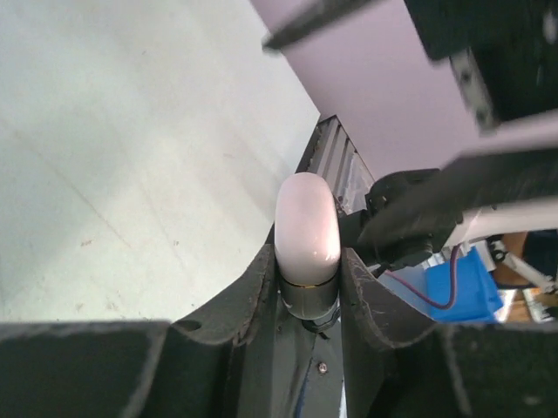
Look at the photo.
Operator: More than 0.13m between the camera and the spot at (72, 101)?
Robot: Yep
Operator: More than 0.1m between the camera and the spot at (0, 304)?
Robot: Yep
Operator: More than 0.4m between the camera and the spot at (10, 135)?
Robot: Nope
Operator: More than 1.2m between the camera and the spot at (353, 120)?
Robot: Nope
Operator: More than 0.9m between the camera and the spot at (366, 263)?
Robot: Nope
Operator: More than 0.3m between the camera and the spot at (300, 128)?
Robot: Yep
